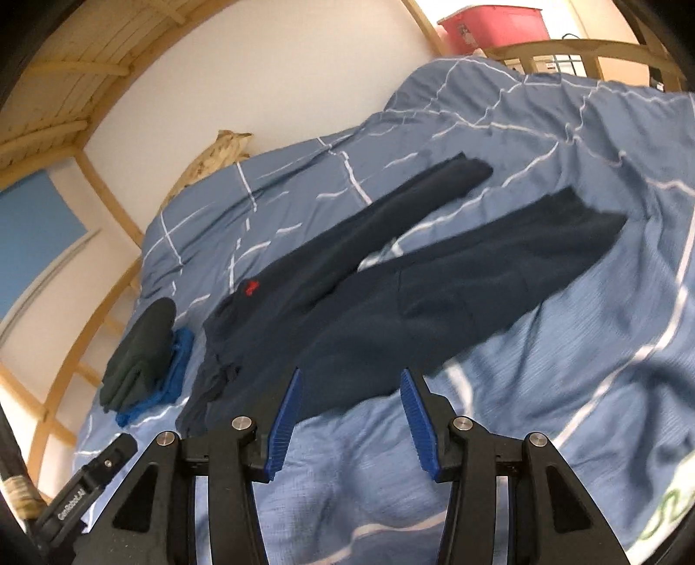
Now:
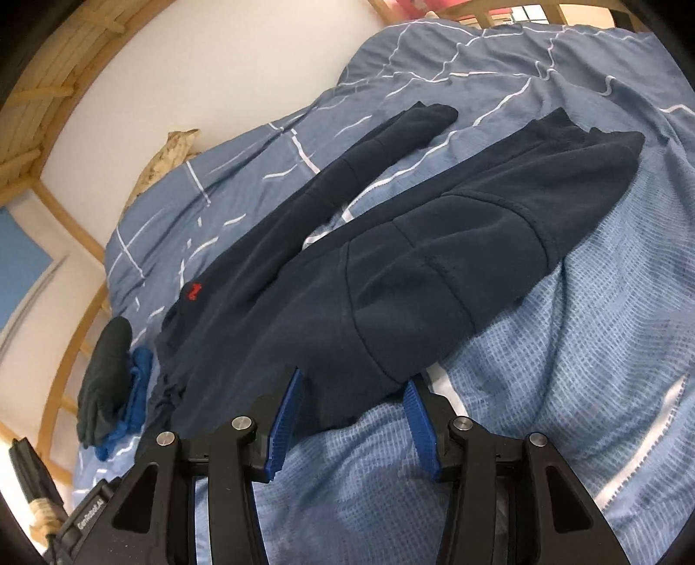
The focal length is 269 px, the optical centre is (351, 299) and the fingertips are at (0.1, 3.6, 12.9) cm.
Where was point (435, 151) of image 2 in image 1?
[470, 204]
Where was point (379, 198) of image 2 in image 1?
[423, 240]
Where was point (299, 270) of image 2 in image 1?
[355, 287]
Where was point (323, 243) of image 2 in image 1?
[377, 269]
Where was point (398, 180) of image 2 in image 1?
[438, 225]
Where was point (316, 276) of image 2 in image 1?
[371, 295]
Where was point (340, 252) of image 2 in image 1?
[392, 279]
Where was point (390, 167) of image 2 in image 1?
[432, 212]
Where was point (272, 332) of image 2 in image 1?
[329, 332]
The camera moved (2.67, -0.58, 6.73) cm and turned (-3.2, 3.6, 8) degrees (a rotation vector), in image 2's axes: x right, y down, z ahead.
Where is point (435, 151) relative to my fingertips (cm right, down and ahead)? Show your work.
Match in image 1: (470, 204)
Lens distortion: too large to triangulate
Estimated depth ≈ 22.4 cm
Right of the camera ≈ 8.2 cm
Down from the camera ≈ -14.4 cm
From the fingertips = (right, down, depth) - fingertips = (8.2, -14.4, 22.4) - (0.1, 3.6, 12.9) = (8.1, -18.0, 9.5) cm
Is that point where the fingertips would close? no
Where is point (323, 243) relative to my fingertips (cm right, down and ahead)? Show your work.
Match in image 1: (377, 269)
Lens distortion: small
With the camera's turn undone = (377, 269) rotated by (3.2, -3.6, -8) degrees = (355, 252)
Parallax in x = 355 - 323 = 32 px
Pixels from centre = 355 - 351 = 4 px
Depth = (focal length * move right - pixels from centre * move ahead) / parallax = (269 * 2.67 - 4 * 6.73) / 32 = (718.23 - 26.92) / 32 = 691.31 / 32 = 21.6 cm
Right of the camera = (x - centre x) * depth / focal length = (323 - 351) * 21.6 / 269 = -2.2 cm
Down from the camera = (y - centre y) * depth / focal length = (243 - 299) * 21.6 / 269 = -4.5 cm
From the fingertips = (right, down, depth) - fingertips = (-2.2, -4.5, 21.6) - (0.1, 3.6, 12.9) = (-2.3, -8.1, 8.7) cm
Is that point where the fingertips would close? no
